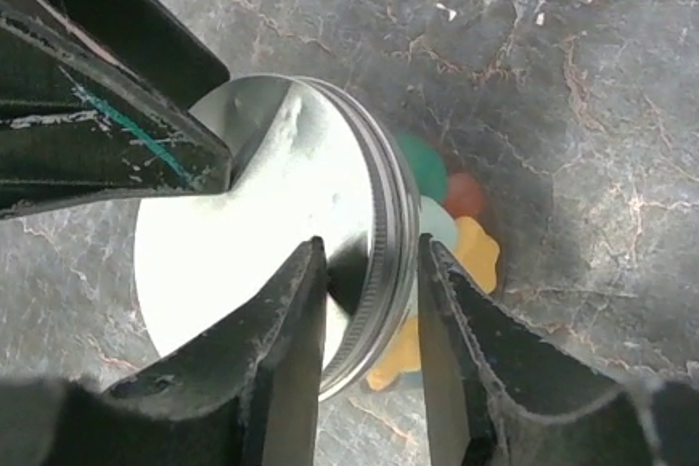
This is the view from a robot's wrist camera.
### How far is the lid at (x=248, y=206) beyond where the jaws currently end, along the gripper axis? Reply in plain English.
Close to 2.0 cm.

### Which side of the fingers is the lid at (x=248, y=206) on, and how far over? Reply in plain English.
3.0 cm left to line up with the lid at (x=248, y=206).

